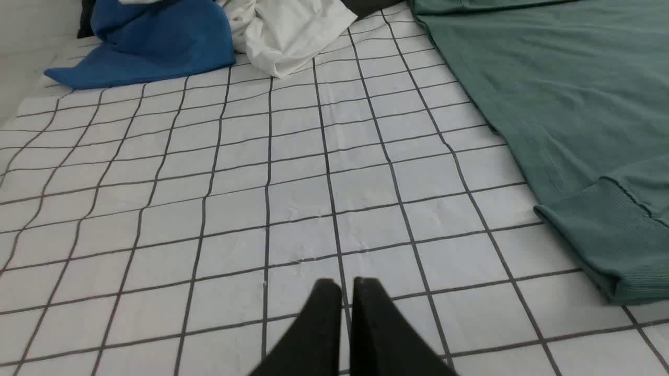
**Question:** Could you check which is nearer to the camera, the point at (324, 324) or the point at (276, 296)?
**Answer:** The point at (324, 324).

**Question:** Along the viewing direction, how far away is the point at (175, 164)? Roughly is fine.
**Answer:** 0.41 m.

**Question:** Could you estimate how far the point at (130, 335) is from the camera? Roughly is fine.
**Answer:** 0.28 m.

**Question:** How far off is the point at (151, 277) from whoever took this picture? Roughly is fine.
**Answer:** 0.31 m.

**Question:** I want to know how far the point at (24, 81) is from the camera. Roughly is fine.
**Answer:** 0.63 m.

